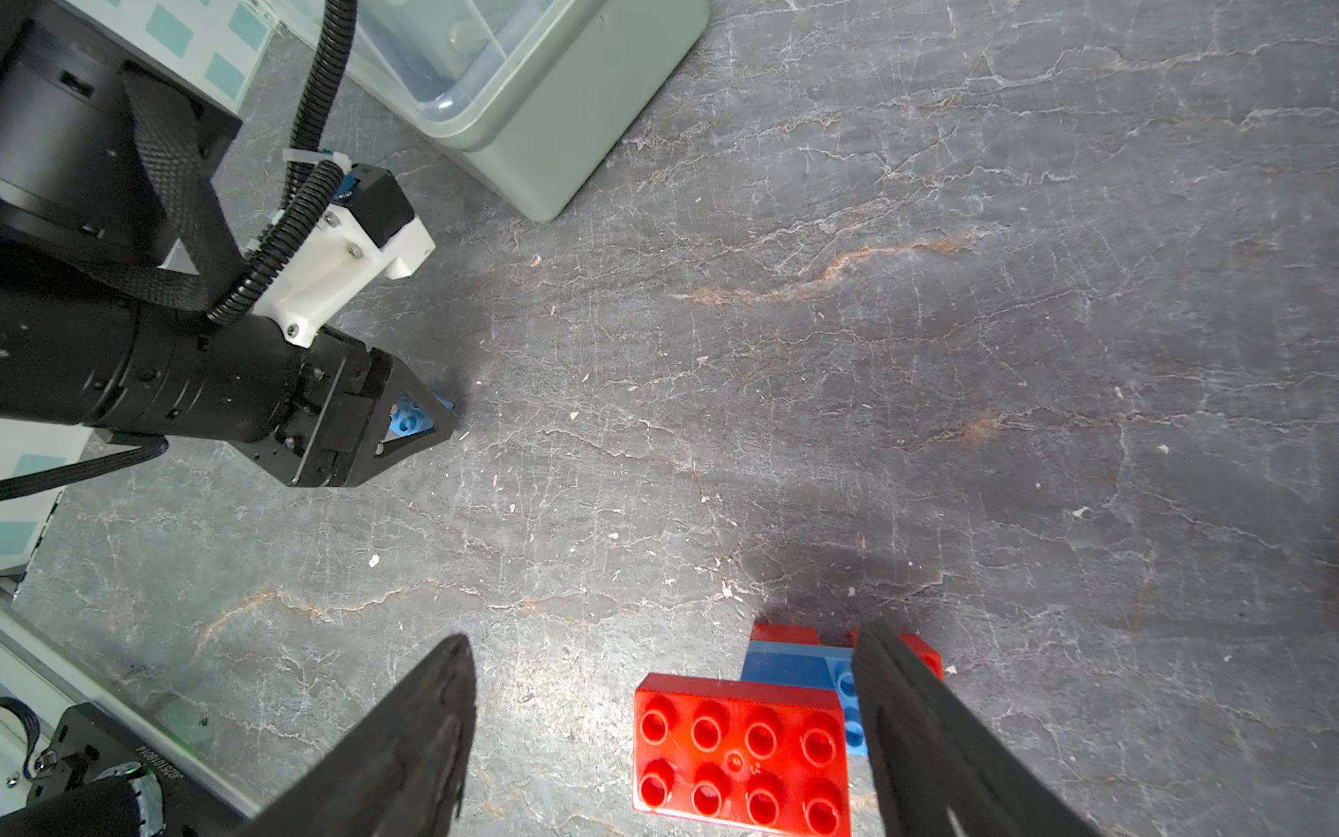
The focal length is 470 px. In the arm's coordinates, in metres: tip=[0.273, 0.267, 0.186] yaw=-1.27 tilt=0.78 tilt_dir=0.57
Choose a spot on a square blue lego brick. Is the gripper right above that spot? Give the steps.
Square blue lego brick: at (802, 669)
Where the gripper would land: (740, 597)
Offset right in the image ≈ 0.029 m
Offset up in the image ≈ -0.017 m
Image right, in the arm's axes = (cos(yaw), sin(yaw)) = (cos(-1.27), sin(-1.27)) = (0.296, -0.955)
Image up, in the arm's axes = (-sin(yaw), cos(yaw)) = (0.955, 0.296)
Move = offset right · image right + offset up · image up = 0.029 · (0.296, -0.955) + (-0.017) · (0.955, 0.296) = (-0.008, -0.033) m
Target = tip + move = (0.273, 0.267) + (-0.008, -0.033) = (0.265, 0.234) m
Distance to move = √((-0.008)² + (-0.033)²) = 0.034 m
Lined up (within 0.02 m)? 0.034 ≥ 0.02, so no
